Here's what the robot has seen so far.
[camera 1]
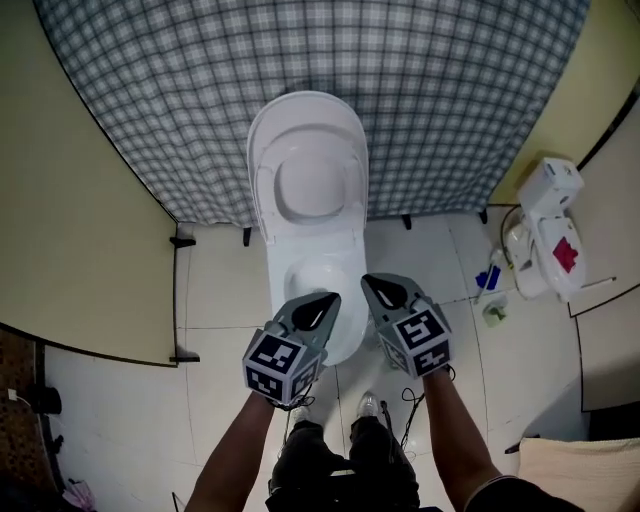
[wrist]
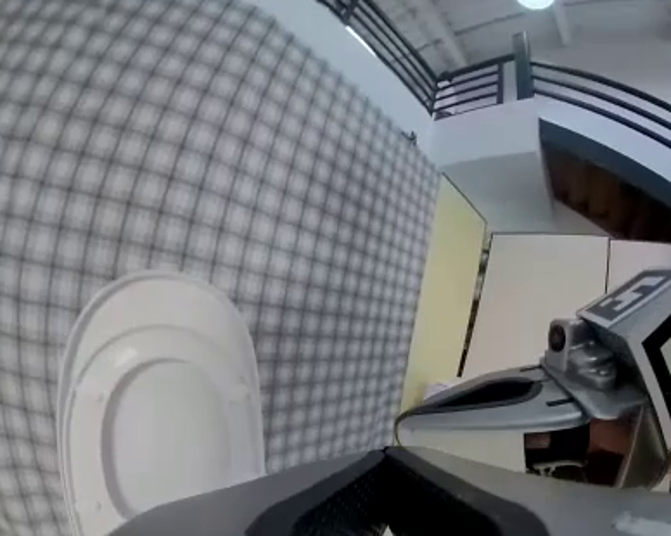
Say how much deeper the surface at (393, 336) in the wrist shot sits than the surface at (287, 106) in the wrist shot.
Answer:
37.1 centimeters.
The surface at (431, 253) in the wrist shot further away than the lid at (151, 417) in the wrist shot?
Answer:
Yes.
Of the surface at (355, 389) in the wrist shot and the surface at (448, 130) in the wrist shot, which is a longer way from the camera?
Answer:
The surface at (448, 130) in the wrist shot.
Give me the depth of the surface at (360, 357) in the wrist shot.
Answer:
98.8 centimeters.
